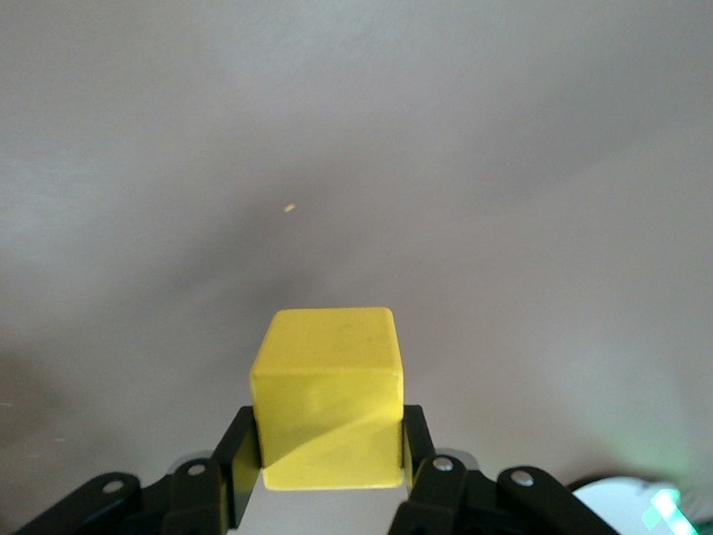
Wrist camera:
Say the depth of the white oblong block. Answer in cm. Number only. Not in this picture.
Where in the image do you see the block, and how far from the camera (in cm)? (326, 397), 13.6cm
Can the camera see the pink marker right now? No.
